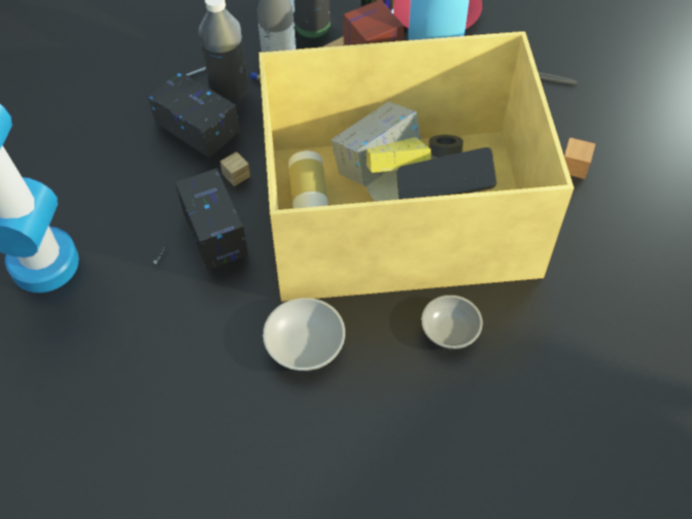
the bowl seen at [451, 321] depth (m):
1.32
camera range gap the spot at [619, 124] over the spot at [236, 458] (m):
0.33
the cube seen at [579, 157] depth value (m):
1.44
estimated depth of the bottle seen at [223, 52] (m):
1.47
